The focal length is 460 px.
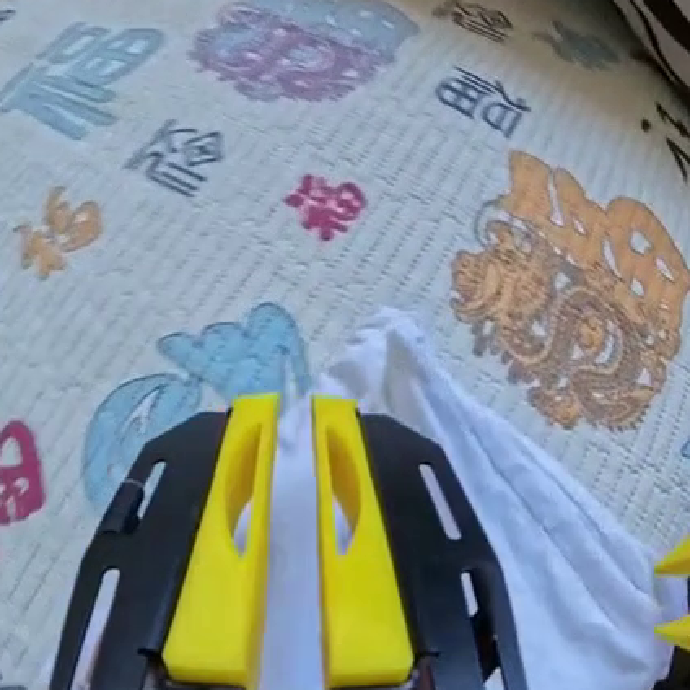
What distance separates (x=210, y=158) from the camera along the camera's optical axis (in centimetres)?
28.7

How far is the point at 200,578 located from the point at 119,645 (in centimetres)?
1.8

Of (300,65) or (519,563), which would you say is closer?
(519,563)

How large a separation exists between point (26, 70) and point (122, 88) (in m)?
0.131

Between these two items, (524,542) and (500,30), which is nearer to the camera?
(524,542)

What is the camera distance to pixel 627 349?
264 millimetres

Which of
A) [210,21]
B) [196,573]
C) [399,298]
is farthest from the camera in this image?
[210,21]

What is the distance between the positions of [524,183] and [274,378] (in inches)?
8.53

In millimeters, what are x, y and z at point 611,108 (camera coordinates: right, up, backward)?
(233, 208, -336)

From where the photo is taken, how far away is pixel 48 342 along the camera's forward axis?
241 millimetres

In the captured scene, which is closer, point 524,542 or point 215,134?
point 524,542

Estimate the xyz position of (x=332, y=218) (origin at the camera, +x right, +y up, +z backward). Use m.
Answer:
(-0.007, 0.078, -0.277)

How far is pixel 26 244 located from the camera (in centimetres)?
26.1

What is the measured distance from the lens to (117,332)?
9.66 inches

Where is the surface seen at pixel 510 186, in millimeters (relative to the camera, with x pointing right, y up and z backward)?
(114, 109, -296)

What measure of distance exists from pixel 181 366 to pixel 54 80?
1.007 feet

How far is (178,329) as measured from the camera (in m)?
0.248

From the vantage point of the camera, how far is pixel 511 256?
0.913 ft

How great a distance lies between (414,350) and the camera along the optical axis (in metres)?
0.246

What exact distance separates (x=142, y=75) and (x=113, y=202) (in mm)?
133

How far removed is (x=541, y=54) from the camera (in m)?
0.355

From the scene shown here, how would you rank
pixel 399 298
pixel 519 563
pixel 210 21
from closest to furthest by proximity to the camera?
pixel 519 563
pixel 399 298
pixel 210 21

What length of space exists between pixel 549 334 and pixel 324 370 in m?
0.137
